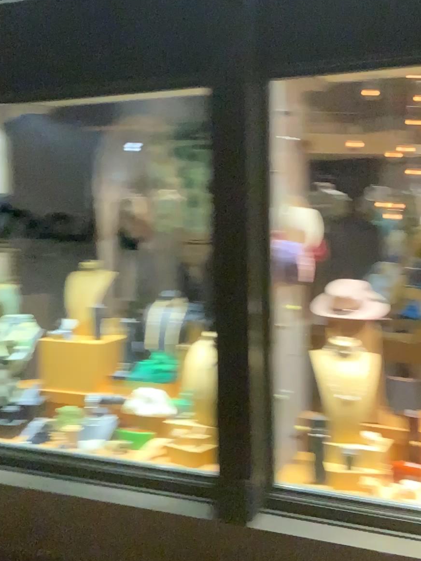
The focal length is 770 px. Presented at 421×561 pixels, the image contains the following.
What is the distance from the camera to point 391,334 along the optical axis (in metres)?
3.71

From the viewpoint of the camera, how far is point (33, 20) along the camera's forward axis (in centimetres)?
378

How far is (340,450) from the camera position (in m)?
3.53

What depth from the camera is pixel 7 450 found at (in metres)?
4.10

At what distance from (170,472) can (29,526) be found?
0.81 meters

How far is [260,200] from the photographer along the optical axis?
10.7ft

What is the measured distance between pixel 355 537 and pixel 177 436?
3.98 ft

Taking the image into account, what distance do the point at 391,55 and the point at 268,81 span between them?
0.51 meters

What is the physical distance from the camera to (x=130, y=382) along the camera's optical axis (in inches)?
182

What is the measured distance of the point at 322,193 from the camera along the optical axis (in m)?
3.84

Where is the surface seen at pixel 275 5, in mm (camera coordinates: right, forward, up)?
(275, 3218, 1162)

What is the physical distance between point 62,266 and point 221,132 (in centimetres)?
198

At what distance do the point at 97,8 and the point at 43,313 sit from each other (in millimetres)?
2024

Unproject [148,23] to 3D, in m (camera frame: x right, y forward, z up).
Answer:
(-0.29, 3.51, 1.19)

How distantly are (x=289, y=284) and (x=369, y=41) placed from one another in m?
1.08

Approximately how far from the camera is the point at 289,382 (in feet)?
11.7

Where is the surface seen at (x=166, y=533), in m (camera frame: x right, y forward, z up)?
(-0.20, 3.56, -1.15)

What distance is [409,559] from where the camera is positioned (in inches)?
122
